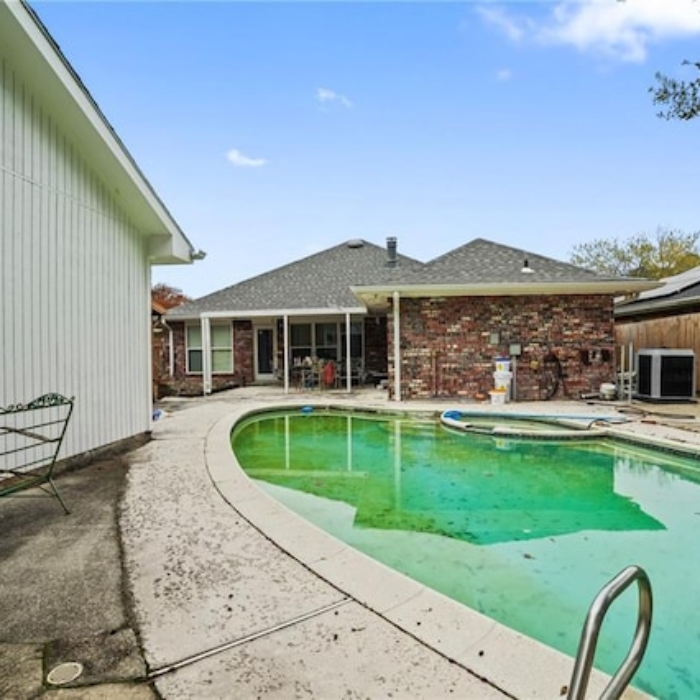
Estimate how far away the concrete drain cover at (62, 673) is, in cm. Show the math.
Edges: (46, 677), (83, 670)
Actual size ≈ 15.3 cm
Size in pixels = sqrt((83 - 46)^2 + (677 - 670)^2) = 38 px
Focal length ≈ 480 px
Distance = focal length * actual size / size in pixels = 480 * 15.3 / 38 = 193.3 cm
